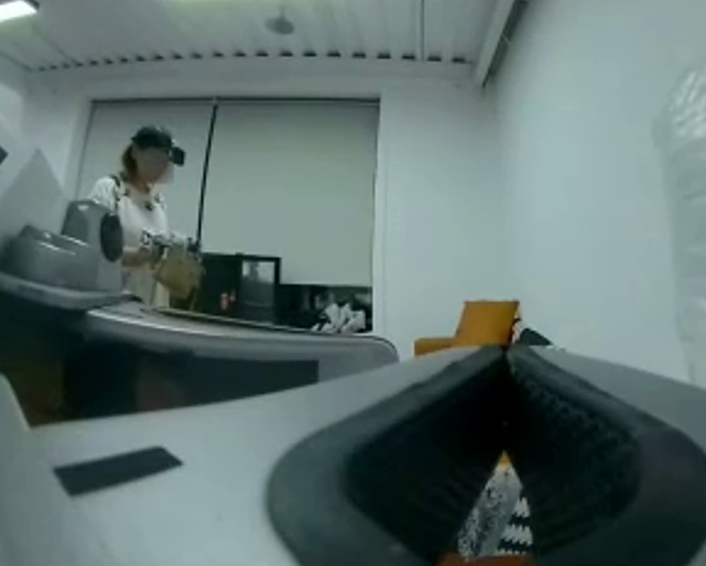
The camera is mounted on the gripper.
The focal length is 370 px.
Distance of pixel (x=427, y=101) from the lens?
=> ~3.00 m
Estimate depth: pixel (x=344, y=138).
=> ~3.34 m
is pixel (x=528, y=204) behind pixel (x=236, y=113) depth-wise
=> no
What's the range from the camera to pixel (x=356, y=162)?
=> ~3.33 m
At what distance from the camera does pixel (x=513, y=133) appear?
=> ~2.23 m
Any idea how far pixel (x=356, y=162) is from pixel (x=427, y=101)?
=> ~0.85 m
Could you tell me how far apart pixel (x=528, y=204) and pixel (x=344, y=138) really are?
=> ~1.99 m
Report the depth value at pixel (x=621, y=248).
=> ~0.93 m
